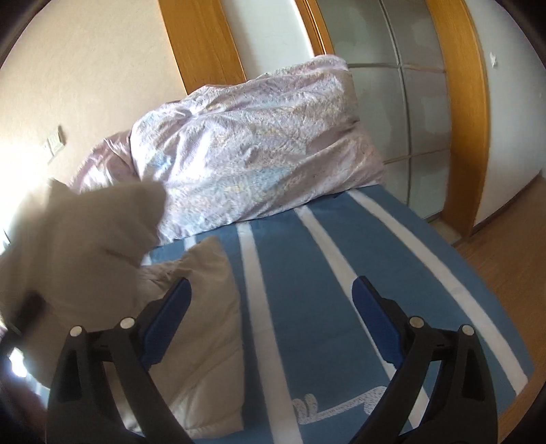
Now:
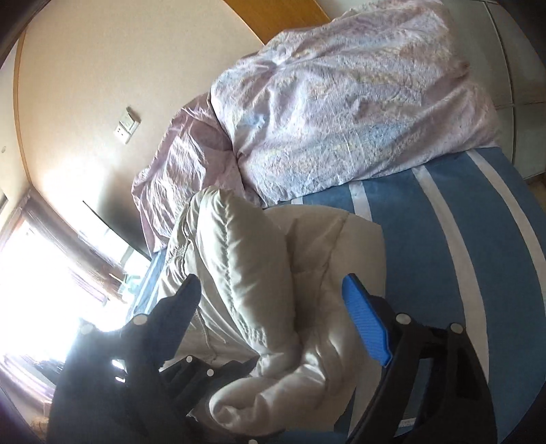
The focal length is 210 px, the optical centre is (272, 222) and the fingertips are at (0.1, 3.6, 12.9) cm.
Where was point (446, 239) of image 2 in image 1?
[327, 259]
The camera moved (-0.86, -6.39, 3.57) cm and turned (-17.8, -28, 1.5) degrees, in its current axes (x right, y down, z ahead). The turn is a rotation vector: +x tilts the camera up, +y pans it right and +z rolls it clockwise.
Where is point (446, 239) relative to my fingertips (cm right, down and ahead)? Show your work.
In image 1: (327, 259)
Lens distortion: too large to triangulate
Estimated depth ≈ 20.7 cm
Right of the camera ≈ 23.3 cm
Down from the camera ≈ 2.3 cm
Offset = (right, down, depth) − fingertips = (23.3, 2.3, 20.7) − (0.1, 3.6, 12.9) = (23.2, -1.3, 7.8) cm
Would closing now pinch that exact spot? no
